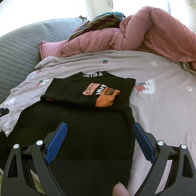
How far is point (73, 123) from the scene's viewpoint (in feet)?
0.757

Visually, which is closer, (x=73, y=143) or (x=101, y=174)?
(x=101, y=174)

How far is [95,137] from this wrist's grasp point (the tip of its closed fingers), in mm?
82

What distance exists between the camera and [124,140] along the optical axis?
0.177 metres

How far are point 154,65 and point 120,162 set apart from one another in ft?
1.580

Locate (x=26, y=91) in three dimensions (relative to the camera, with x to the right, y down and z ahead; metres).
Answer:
(-0.475, -0.044, 0.480)

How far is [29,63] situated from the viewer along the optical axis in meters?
0.697

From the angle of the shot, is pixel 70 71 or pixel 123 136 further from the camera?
pixel 70 71

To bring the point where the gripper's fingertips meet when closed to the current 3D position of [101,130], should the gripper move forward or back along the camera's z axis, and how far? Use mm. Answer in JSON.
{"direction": "forward", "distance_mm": 77}

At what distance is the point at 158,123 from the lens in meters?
0.195

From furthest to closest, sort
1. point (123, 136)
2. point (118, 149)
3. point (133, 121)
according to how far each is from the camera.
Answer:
1. point (133, 121)
2. point (123, 136)
3. point (118, 149)

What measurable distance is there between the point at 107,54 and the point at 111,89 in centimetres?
37.0

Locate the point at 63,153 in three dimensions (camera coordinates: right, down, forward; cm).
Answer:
(-7.9, 12.4, 17.1)

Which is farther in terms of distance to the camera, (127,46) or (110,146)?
(127,46)

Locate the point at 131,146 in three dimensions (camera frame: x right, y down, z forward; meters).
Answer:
(0.068, 0.099, 0.161)

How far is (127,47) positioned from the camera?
1.680 ft

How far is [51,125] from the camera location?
0.238m

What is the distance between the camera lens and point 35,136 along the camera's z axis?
214 millimetres

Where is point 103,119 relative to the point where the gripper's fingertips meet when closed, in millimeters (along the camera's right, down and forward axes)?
(11, 17, 106)

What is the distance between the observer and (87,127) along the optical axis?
217 mm

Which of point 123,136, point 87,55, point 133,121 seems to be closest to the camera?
point 123,136

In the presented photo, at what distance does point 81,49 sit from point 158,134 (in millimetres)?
694

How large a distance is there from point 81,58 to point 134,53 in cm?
37.4

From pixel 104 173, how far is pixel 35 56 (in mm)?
1086

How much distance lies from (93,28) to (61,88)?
1.849 ft

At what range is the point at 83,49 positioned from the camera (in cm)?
61.8

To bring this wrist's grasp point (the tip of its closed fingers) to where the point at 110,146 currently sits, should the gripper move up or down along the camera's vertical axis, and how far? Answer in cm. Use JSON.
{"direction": "down", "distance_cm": 6.2}
